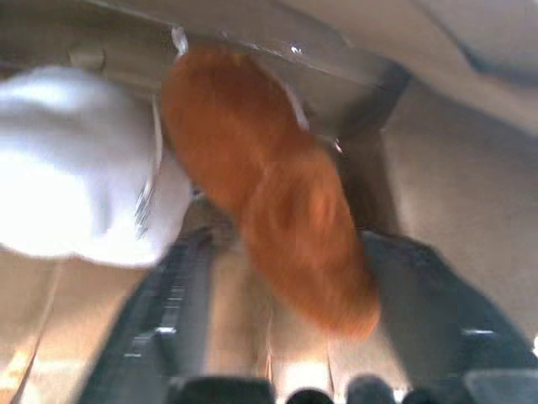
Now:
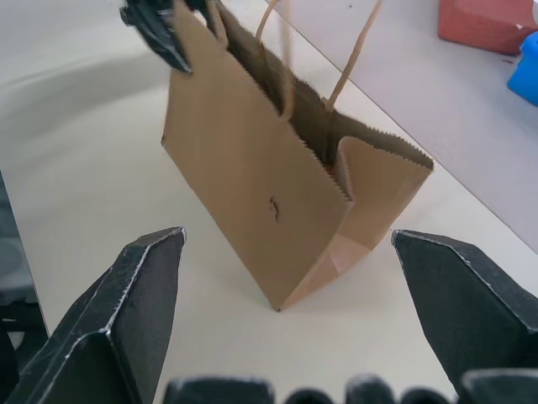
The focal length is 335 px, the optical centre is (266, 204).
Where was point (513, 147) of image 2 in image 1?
out of view
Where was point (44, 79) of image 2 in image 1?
out of view
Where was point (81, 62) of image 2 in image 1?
out of view
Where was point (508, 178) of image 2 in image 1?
out of view
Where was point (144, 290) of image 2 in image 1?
on the gripper
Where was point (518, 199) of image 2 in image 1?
out of view
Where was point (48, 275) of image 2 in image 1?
out of view
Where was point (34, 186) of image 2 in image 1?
out of view
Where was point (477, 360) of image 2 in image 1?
on the gripper
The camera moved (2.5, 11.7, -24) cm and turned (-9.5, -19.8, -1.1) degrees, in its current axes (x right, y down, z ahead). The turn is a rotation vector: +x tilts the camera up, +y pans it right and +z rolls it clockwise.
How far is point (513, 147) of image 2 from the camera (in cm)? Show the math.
In image 1: out of view, so can't triangulate
Depth ≈ 36.9 cm
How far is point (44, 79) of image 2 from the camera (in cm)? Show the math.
In image 1: out of view, so can't triangulate
Depth ≈ 37.4 cm
